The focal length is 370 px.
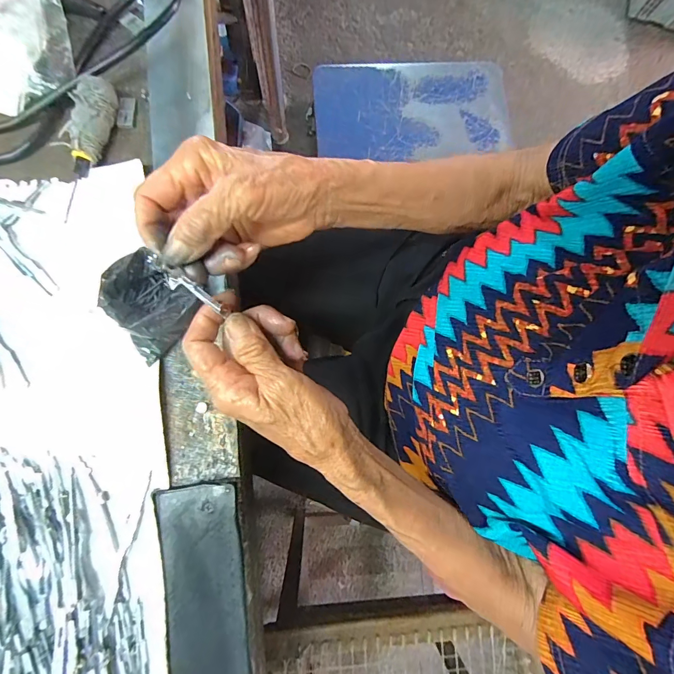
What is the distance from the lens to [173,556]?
256 mm

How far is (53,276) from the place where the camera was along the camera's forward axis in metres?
0.29

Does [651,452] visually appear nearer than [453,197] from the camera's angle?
Yes

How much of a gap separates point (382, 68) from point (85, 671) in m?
1.24

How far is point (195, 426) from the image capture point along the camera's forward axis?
0.926ft

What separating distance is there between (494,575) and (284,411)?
18.2 cm

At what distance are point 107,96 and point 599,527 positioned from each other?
0.46 m

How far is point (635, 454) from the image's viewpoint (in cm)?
16.8

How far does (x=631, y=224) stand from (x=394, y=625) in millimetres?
469

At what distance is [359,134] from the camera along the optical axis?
0.95 meters

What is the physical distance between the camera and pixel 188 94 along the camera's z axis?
1.061 ft

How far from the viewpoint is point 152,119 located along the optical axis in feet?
1.04

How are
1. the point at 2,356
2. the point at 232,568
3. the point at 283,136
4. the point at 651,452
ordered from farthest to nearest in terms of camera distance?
the point at 283,136 → the point at 2,356 → the point at 232,568 → the point at 651,452

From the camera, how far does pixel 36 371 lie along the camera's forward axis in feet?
0.93

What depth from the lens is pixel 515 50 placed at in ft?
3.82

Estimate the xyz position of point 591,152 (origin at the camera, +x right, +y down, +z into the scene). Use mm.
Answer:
(159, -115, 229)

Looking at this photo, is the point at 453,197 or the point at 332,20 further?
the point at 332,20

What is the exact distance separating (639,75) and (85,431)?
5.579ft

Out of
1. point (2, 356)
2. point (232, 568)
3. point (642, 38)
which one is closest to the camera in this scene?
point (232, 568)

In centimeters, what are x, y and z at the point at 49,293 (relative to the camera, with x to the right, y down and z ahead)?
(-22.9, -3.4, 29.1)

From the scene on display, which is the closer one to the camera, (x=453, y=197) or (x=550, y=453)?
(x=550, y=453)

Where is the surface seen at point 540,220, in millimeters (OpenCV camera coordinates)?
(148, -85, 265)

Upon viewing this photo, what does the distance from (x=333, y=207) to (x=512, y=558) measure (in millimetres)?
272
